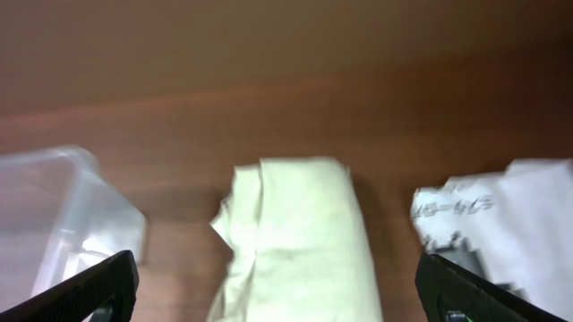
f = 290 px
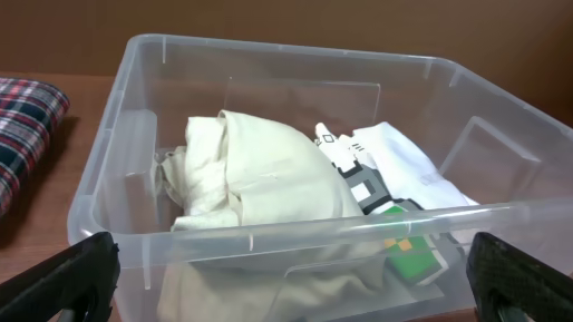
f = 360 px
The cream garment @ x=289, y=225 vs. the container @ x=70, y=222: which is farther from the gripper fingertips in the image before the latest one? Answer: the container
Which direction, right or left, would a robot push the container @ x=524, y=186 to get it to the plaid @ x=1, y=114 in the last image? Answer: left
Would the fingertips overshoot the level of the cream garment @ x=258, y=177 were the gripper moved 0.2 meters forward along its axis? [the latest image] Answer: yes
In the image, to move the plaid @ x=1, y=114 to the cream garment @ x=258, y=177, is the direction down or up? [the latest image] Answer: down
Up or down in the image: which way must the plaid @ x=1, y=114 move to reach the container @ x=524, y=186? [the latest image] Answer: down
